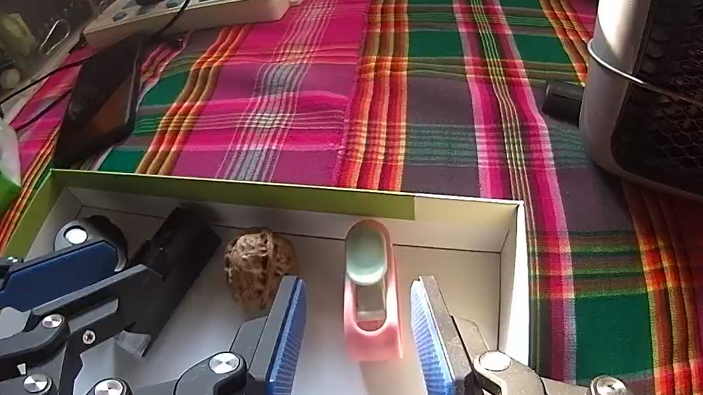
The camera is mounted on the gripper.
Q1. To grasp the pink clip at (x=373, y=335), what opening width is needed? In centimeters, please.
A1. 1.7 cm

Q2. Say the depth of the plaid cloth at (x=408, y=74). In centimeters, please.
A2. 22.7 cm

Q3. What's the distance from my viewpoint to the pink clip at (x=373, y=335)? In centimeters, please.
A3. 11.9 cm

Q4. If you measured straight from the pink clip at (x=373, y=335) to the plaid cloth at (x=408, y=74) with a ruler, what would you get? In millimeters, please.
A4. 161 mm

